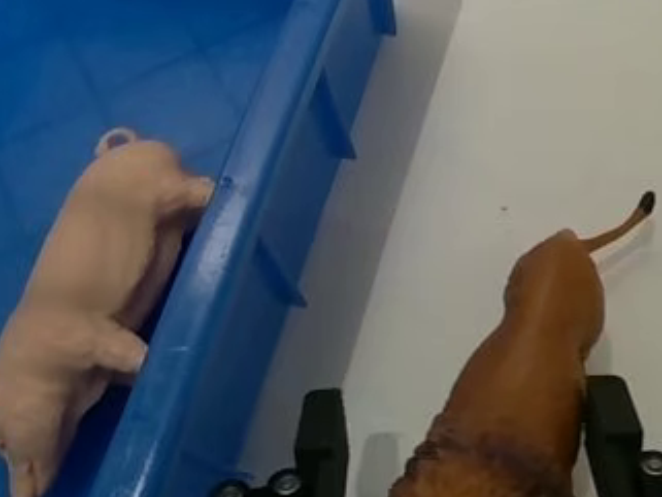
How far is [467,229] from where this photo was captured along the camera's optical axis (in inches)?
9.07

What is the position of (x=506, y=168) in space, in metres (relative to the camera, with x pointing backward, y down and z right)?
(-0.236, -0.024, 0.052)

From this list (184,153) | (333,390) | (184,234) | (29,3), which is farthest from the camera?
(29,3)

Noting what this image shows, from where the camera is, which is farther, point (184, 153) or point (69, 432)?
point (184, 153)

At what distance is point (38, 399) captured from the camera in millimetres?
194

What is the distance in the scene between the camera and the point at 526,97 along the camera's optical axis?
0.24 m

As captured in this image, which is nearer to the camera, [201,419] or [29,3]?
[201,419]

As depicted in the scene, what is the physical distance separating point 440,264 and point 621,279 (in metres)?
0.05

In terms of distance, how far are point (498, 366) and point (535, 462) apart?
0.070 ft

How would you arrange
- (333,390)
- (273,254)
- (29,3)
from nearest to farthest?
(333,390) → (273,254) → (29,3)

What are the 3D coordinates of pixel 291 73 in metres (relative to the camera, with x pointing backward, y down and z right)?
(-0.173, -0.037, -0.008)

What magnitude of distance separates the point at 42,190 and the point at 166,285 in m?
0.06

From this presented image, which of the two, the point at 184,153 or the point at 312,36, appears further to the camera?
the point at 184,153

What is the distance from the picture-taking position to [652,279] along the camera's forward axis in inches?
8.49

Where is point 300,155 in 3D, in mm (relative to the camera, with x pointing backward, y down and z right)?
(-204, -23, -7)

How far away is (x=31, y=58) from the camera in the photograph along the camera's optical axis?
0.894 ft

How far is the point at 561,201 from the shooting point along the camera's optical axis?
22.9 centimetres

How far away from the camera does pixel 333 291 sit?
0.752ft

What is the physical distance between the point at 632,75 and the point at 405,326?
10.7 cm

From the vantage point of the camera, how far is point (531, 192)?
0.760 feet

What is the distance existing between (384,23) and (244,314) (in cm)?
11.2

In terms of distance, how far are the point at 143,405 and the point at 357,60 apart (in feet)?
0.42

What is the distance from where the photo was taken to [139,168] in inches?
8.33
